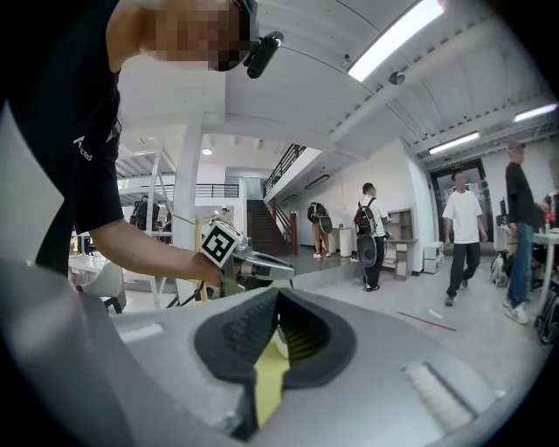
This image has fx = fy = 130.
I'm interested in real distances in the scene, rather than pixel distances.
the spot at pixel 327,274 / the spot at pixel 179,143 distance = 6.9 m
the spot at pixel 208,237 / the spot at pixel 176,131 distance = 2.7 m
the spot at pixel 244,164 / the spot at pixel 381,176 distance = 6.1 m
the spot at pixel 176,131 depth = 1.6 m
